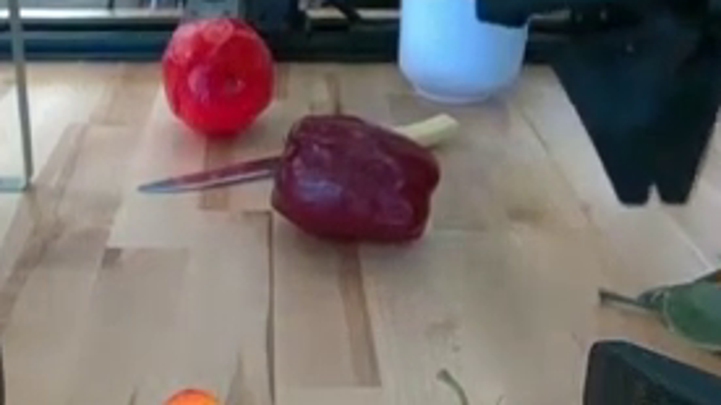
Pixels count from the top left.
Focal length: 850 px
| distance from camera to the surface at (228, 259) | 446 mm |
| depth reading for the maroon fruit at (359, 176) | 453 mm |
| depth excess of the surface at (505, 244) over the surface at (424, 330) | 81 mm |
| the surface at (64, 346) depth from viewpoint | 368 mm |
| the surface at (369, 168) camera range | 455 mm |
